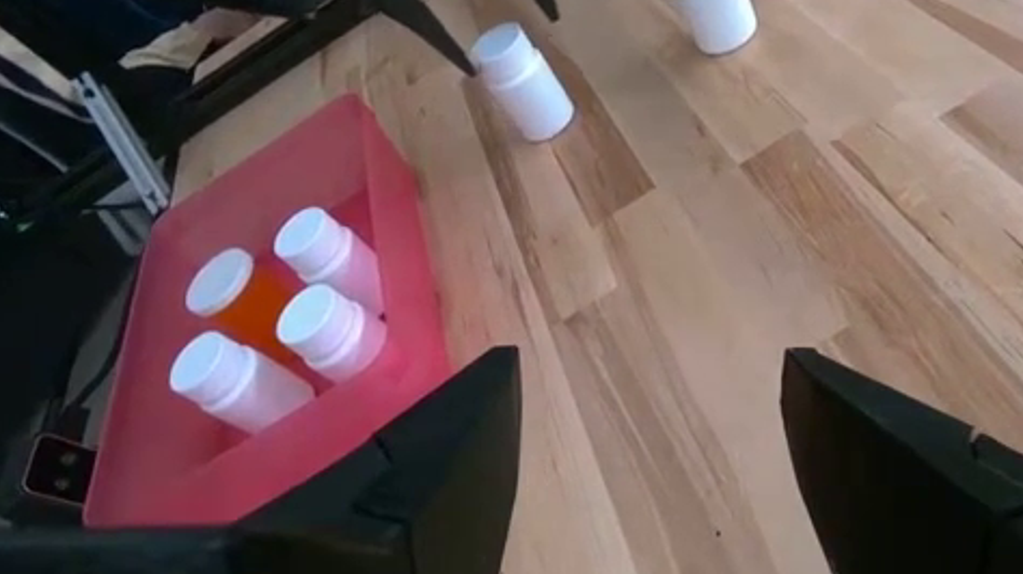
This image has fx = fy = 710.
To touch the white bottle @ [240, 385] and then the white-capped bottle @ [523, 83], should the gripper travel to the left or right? right
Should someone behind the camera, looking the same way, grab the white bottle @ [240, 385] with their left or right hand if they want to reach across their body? right
